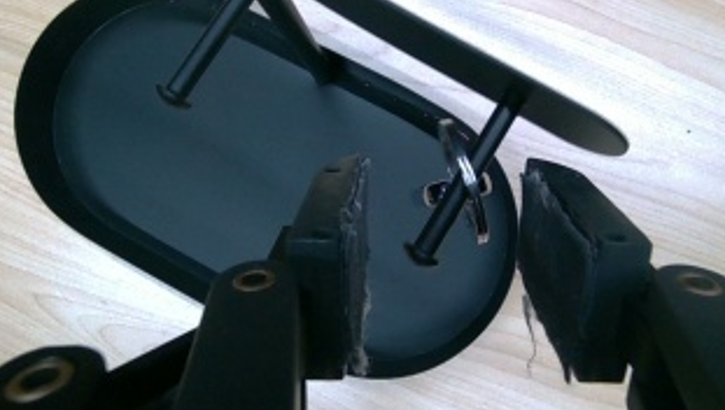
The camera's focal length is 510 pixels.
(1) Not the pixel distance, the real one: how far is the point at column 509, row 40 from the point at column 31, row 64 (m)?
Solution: 0.278
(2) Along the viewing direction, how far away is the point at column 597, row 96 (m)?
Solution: 0.287
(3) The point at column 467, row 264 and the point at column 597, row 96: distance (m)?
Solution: 0.126
